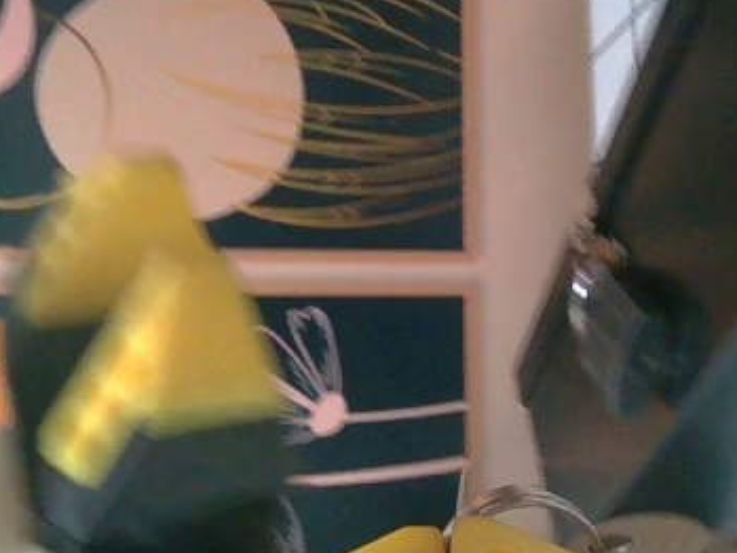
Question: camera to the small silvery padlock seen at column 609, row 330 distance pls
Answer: 0.221 m or so.

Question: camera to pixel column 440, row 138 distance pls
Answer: 0.833 m or so.

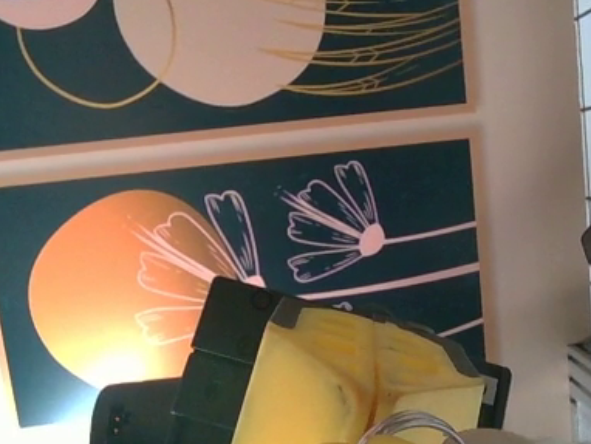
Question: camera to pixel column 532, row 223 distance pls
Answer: 0.751 m or so.

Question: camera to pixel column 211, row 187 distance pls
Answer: 0.765 m or so.

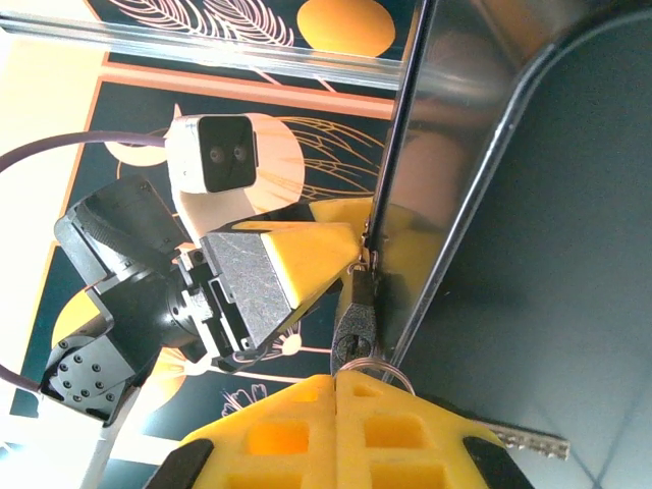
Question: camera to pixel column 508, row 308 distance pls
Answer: 0.094 m or so.

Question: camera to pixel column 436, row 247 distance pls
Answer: 0.091 m or so.

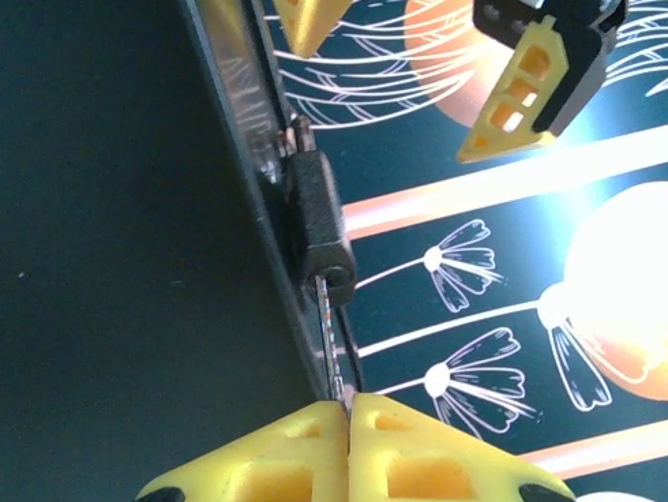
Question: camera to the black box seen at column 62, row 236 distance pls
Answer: 0.110 m or so.

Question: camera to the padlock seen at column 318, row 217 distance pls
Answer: 0.123 m or so.

